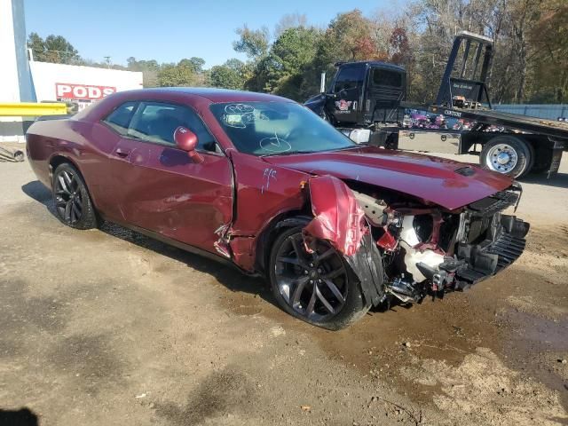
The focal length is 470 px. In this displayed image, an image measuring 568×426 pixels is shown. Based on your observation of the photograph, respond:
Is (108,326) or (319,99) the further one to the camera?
(319,99)

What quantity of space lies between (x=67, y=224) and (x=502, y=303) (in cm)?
451

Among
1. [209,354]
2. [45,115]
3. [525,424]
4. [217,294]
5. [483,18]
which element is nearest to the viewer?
[525,424]

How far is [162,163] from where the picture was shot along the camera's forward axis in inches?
152

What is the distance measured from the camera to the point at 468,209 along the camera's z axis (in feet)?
9.73

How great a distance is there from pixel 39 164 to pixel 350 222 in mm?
4239

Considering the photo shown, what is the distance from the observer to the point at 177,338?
10.1ft

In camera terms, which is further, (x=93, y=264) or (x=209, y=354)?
(x=93, y=264)

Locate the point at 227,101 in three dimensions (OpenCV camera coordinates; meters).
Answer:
(-0.48, -0.95, 4.00)

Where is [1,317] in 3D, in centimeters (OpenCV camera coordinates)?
(-198, 73, 328)

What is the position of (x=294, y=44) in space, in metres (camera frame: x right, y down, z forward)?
(1.23, -20.26, 56.47)

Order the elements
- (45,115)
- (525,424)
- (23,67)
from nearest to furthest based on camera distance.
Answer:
(525,424) → (45,115) → (23,67)

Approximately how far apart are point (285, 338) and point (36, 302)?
1.92m

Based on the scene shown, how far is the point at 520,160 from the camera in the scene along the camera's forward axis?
9.30 metres

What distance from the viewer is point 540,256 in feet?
16.0

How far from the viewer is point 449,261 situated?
9.78 feet

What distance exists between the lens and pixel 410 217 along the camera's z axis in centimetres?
301

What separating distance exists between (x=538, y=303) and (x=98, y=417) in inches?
131

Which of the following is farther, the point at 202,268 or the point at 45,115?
the point at 45,115

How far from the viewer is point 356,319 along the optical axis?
3051 mm

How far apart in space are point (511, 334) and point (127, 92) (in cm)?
405

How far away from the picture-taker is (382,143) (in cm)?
1070

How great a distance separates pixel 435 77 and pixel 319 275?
121ft
